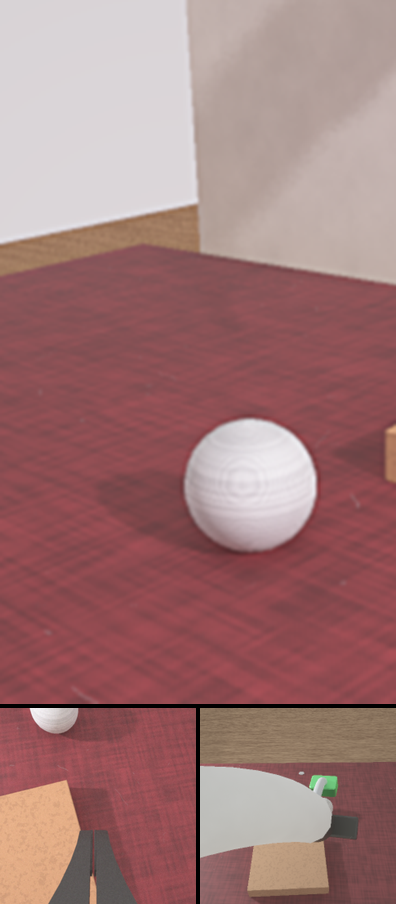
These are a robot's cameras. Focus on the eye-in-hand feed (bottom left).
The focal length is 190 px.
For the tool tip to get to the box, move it 0.08 m to the left, 0.06 m down and 0.06 m forward.
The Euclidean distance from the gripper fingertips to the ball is 0.15 m.
